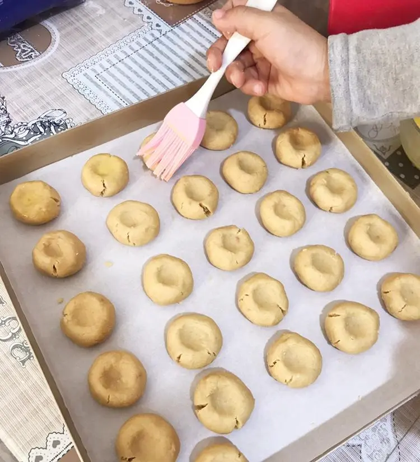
The real-world width of the cookie dough ball @ column 223, row 402 is close to 44 mm.
The real-world width of the pink silicone brush head @ column 173, row 142 is close to 33 mm.
End to end, the pink silicone brush head @ column 173, row 142 spans about 57 mm.
Going straight from the cookie dough ball @ column 223, row 402 to the pink silicone brush head @ column 173, row 142 covers 206 mm.
